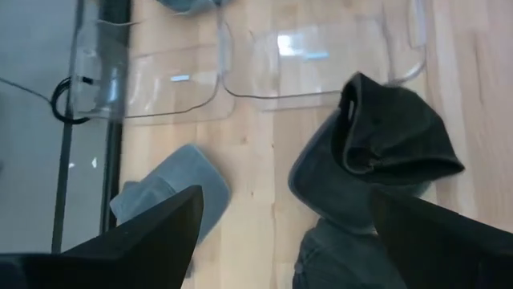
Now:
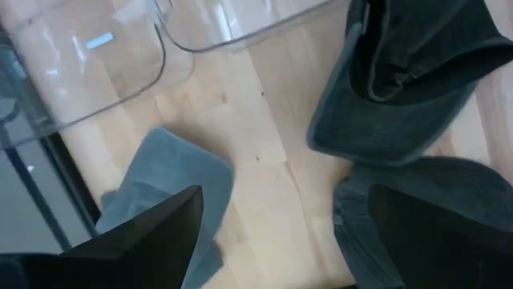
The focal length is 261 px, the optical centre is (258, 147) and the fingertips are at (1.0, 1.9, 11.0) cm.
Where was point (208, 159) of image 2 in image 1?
[216, 177]
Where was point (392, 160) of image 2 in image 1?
[354, 227]
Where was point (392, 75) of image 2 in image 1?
[367, 159]
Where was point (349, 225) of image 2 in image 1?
[307, 277]
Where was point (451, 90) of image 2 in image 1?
[410, 183]
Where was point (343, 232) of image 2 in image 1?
[300, 282]
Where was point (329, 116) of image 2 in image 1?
[310, 169]
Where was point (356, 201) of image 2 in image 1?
[318, 256]
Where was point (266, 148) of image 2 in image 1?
[261, 187]
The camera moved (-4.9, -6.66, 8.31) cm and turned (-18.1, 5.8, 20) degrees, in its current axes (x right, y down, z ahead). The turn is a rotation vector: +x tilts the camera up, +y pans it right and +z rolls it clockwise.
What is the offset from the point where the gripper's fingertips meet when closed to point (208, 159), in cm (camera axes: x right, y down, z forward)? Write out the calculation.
Match in image 1: (216, 177)
Lens distortion: small
Corrected for the turn = (216, 177) rotated by (18.1, -5.8, -20) degrees = (187, 113)
Parallax in y = 113 - 159 = -46 px
Pixels from centre = 113 - 147 = -34 px
Depth = (focal length * move down - pixels from centre * move ahead) / parallax = (261 * (-6.66) - (-34) * 8.31) / (-46) = (-1738.26 - (-282.54)) / (-46) = -1455.72 / (-46) = 31.6 cm
Right of the camera = (x - centre x) * depth / focal length = (208 - 258) * 31.6 / 261 = -6.1 cm
Down from the camera = (y - centre y) * depth / focal length = (159 - 147) * 31.6 / 261 = 1.5 cm
From the fingertips = (right, down, depth) - fingertips = (-6.1, 1.5, 31.6) - (1.0, 1.9, 11.0) = (-7.1, -0.4, 20.6) cm
Between the fingers? no
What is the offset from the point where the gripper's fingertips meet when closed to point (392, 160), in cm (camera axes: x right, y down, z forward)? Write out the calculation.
Match in image 1: (354, 227)
Lens distortion: small
Corrected for the turn = (354, 227) rotated by (18.1, -5.8, -20) degrees = (330, 112)
Parallax in x = 330 - 392 = -62 px
Pixels from centre = 330 - 258 = 72 px
Depth = (focal length * move right - pixels from centre * move ahead) / parallax = (261 * (-4.9) - 72 * 8.31) / (-62) = (-1278.9 - 598.32) / (-62) = -1877.22 / (-62) = 30.3 cm
Right of the camera: about 15.7 cm
Down from the camera: about 1.6 cm
From the fingertips = (right, down, depth) - fingertips = (15.7, 1.6, 30.3) - (1.0, 1.9, 11.0) = (14.7, -0.3, 19.3) cm
Between the fingers? no
